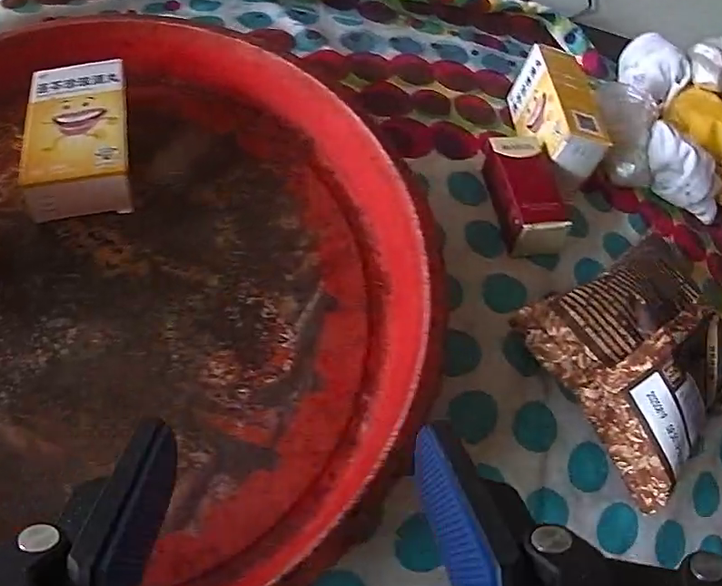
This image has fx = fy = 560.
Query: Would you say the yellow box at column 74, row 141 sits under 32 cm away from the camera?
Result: Yes.
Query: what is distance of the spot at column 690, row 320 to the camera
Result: 23.1 cm.
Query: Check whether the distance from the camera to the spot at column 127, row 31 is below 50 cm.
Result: Yes.
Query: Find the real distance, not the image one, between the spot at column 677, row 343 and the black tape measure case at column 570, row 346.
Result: I can't find the black tape measure case in this picture.
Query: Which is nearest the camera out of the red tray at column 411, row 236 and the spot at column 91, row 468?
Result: The spot at column 91, row 468.
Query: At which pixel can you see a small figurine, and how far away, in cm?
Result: This photo doesn't show any small figurine.
